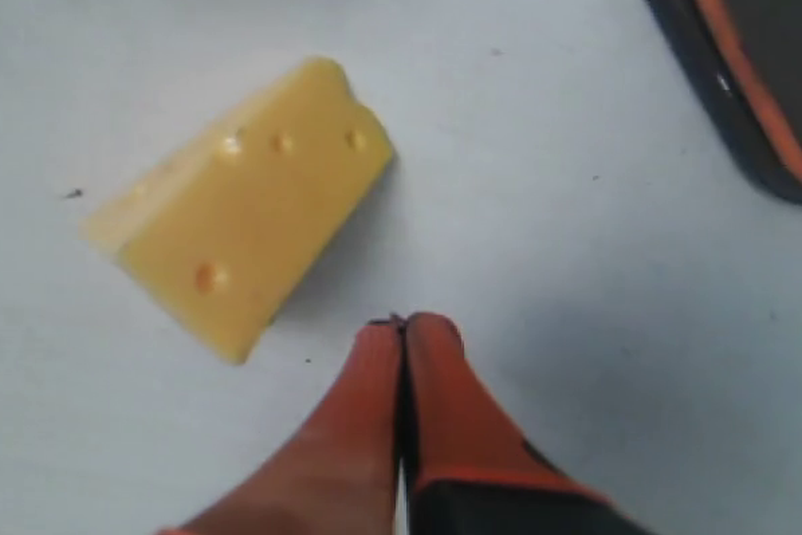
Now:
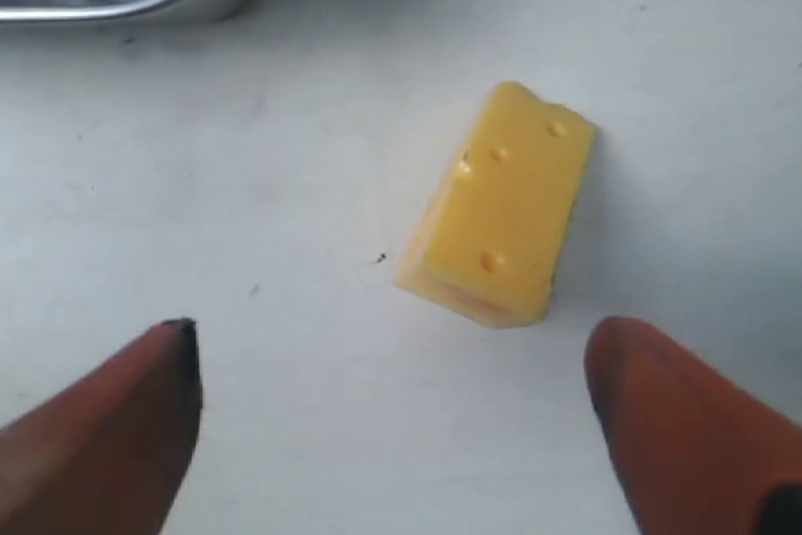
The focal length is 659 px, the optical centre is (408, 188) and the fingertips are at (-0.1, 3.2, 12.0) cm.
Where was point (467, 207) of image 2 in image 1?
[212, 195]
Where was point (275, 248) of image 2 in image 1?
out of view
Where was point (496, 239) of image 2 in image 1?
[230, 248]
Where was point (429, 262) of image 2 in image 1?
[127, 256]
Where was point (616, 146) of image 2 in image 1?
[404, 180]
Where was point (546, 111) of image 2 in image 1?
[353, 113]
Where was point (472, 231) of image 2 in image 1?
[204, 230]
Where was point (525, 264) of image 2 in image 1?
[247, 293]
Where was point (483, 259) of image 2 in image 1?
[200, 270]
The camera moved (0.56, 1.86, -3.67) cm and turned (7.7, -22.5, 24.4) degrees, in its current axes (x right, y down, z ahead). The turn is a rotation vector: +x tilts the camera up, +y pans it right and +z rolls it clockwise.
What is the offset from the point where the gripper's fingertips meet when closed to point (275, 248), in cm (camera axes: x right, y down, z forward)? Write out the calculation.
In image 1: out of view, so can't triangulate
Depth by eye ≈ 19.8 cm
Right of the camera = (x − centre x) × depth / focal length = (275 − 408) × 19.8 / 659 = -4.0 cm
Down from the camera = (y − centre y) × depth / focal length = (248 − 188) × 19.8 / 659 = 1.8 cm
Offset = (right, down, depth) − fingertips = (-4.0, 1.8, 19.8) − (-0.1, 3.2, 12.0) = (-3.9, -1.4, 7.8) cm
Is that point where the fingertips would close? no
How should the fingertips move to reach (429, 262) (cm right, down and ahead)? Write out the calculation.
In image 1: (127, 256)
Lens distortion: small
Corrected for the turn = (127, 256) rotated by (-7.7, 22.5, -24.4) degrees = (458, 391)
Disparity in y = 391 − 262 = 129 px
Pixels from centre = 391 − 188 = 203 px
Depth = (focal length × move down − pixels from centre × move ahead) / disparity = (659 × 1.86 − 203 × (-3.67)) / 129 = (1225.74 − (-745.01)) / 129 = 1970.75 / 129 = 15.3 cm
Right of the camera = (x − centre x) × depth / focal length = (429 − 408) × 15.3 / 659 = 0.5 cm
Down from the camera = (y − centre y) × depth / focal length = (262 − 188) × 15.3 / 659 = 1.7 cm
Offset = (right, down, depth) − fingertips = (0.5, 1.7, 15.3) − (-0.1, 3.2, 12.0) = (0.6, -1.5, 3.3) cm
Is that point where the fingertips would close? no
